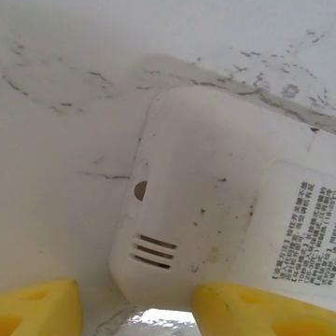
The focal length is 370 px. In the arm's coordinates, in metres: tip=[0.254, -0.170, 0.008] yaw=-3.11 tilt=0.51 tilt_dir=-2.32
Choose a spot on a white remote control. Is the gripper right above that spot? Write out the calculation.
White remote control: at (235, 201)
Where the gripper would land: (144, 294)
Gap right in the image: about 0.015 m
Gap up in the image: about 0.027 m
Image right, in the arm's axes = (cos(yaw), sin(yaw)) = (cos(-3.11), sin(-3.11)) = (-1.000, -0.032)
Image up, in the arm's axes = (-sin(yaw), cos(yaw)) = (0.032, -1.000)
Move = gap right * image right + gap up * image up = 0.015 * (-1.000, -0.032) + 0.027 * (0.032, -1.000) = (-0.014, -0.027) m
Target = tip + move = (0.254, -0.170) + (-0.014, -0.027) = (0.240, -0.197) m
Distance to move = sqrt((-0.014)^2 + (-0.027)^2) = 0.030 m
Lined up (within 0.02 m)? 0.030 >= 0.02, so no
